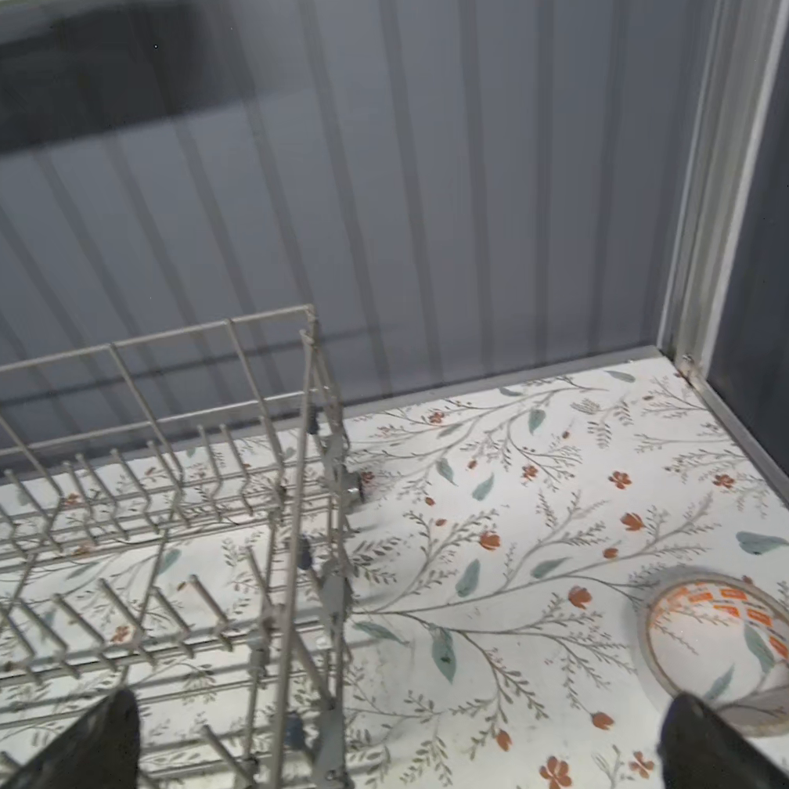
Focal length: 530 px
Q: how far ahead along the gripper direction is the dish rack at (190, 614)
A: ~0.236 meters
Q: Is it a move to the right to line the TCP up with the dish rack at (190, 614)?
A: no
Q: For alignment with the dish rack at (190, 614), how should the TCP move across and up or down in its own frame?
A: left by 0.156 meters, then down by 0.216 meters
